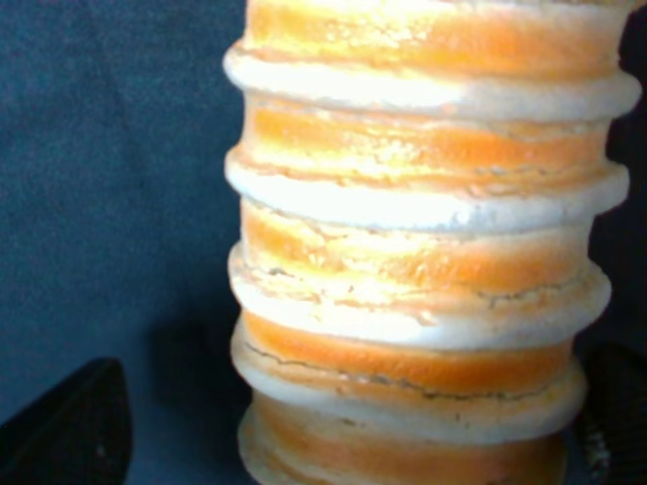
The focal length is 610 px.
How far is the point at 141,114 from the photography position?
120 mm

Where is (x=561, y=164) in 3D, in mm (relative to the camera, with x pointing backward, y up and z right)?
(-83, 10, 32)

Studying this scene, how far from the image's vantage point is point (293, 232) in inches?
3.52

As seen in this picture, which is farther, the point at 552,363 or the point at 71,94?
the point at 71,94

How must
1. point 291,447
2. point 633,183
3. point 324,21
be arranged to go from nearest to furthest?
point 324,21, point 291,447, point 633,183

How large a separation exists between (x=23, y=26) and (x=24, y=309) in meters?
0.058

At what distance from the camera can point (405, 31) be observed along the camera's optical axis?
76mm

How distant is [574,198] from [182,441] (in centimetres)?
10.5

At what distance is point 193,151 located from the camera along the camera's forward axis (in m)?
0.123

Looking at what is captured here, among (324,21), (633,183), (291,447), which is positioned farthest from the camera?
(633,183)

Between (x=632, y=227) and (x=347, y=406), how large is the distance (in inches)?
2.92

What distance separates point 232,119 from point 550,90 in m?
0.063

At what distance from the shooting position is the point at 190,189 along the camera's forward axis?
12.5 cm

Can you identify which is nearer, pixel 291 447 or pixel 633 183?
pixel 291 447

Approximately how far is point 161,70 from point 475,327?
0.075 meters

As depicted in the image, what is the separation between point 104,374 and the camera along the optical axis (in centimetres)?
10.8

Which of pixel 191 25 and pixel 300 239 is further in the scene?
pixel 191 25

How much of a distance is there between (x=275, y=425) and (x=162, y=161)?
56 mm

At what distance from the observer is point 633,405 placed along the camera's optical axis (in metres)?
0.099

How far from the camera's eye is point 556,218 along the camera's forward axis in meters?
0.083

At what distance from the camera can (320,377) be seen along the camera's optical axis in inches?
3.65

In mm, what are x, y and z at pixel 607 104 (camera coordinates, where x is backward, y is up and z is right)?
(-82, 18, 37)

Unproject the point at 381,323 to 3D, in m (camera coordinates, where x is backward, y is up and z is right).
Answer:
(-0.087, -0.012, 0.008)
